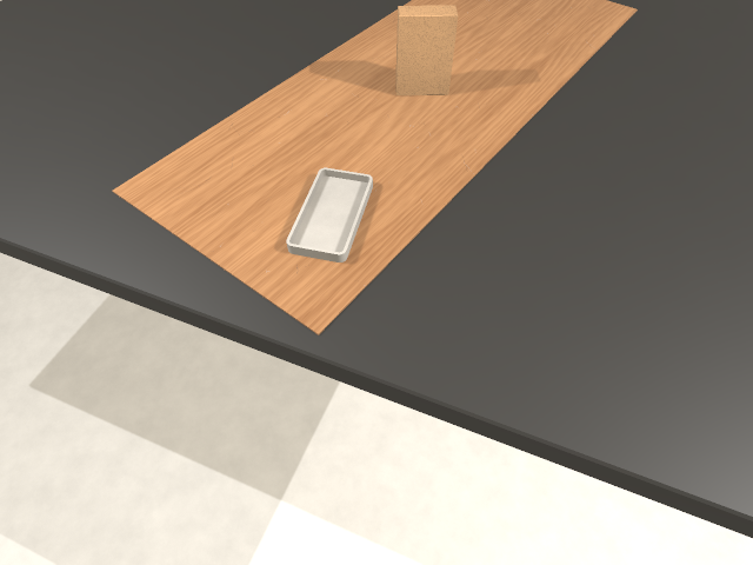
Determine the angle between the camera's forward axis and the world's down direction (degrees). 37°
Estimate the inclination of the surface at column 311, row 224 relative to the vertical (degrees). 90°
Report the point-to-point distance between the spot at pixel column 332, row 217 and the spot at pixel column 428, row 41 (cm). 22.7 cm
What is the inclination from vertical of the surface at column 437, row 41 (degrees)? 0°
